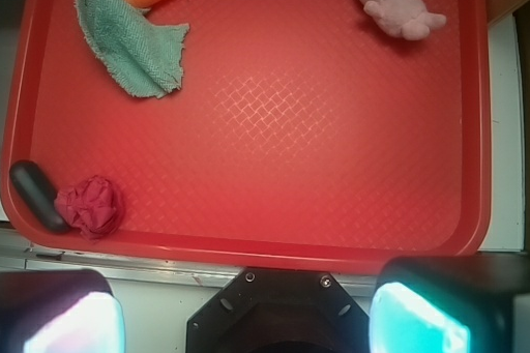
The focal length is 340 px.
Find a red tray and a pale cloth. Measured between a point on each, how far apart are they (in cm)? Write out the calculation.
Red tray: at (253, 221), depth ≈ 28.5 cm
Pale cloth: at (128, 40), depth ≈ 27.6 cm
Difference across the image ≈ 18.0 cm
Depth difference = 28.5 − 27.6 = 0.9 cm
Total distance = √(difference across the image² + depth difference²) = √(18.0² + 0.9²) = 18.0 cm
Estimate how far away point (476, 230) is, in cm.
27.1
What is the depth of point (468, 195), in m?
0.28
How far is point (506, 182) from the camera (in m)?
0.29
